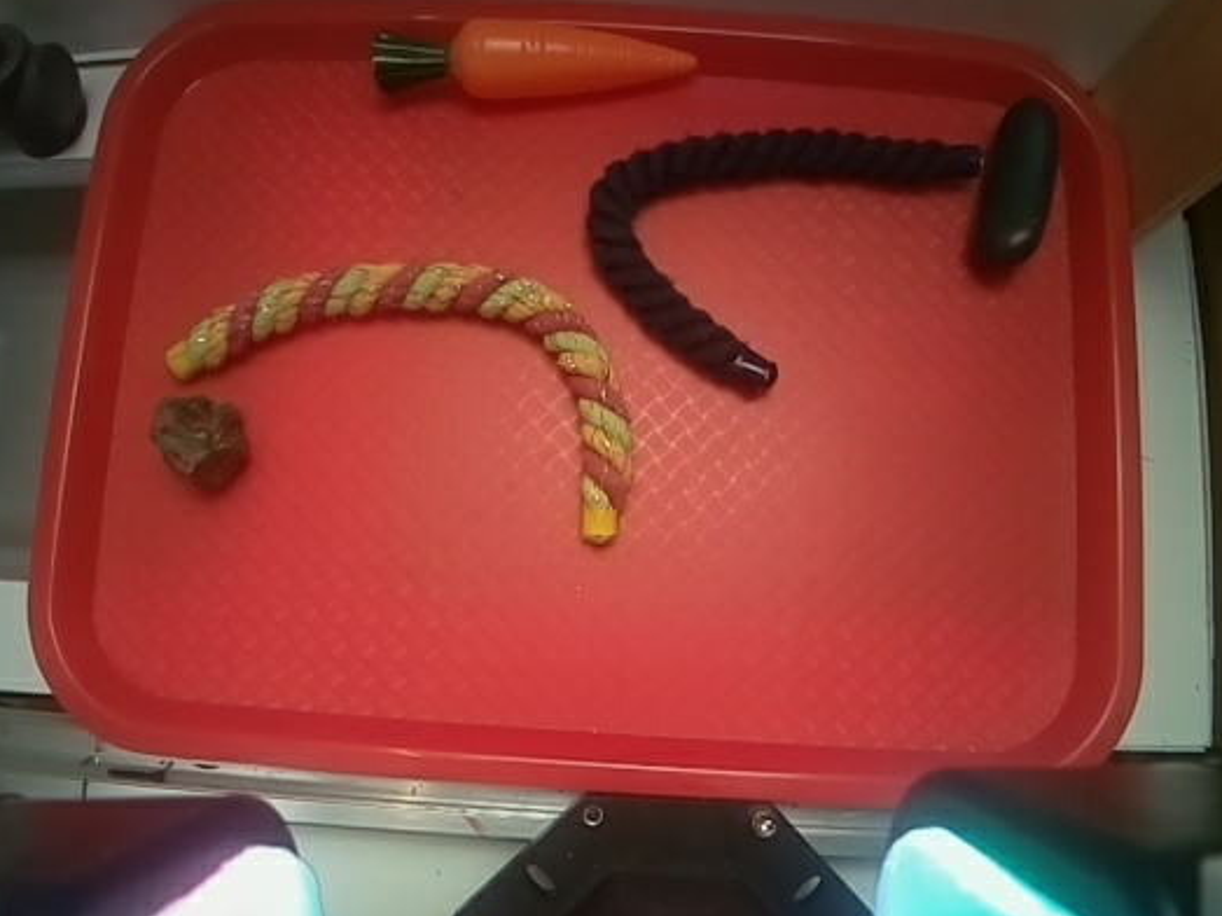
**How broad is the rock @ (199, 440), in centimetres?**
3.7 centimetres or so.

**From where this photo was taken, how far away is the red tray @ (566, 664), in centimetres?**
Around 28.7 centimetres.

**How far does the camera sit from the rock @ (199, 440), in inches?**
10.7 inches, roughly.

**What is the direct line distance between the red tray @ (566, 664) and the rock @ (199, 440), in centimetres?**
About 15.5 centimetres, straight-line.

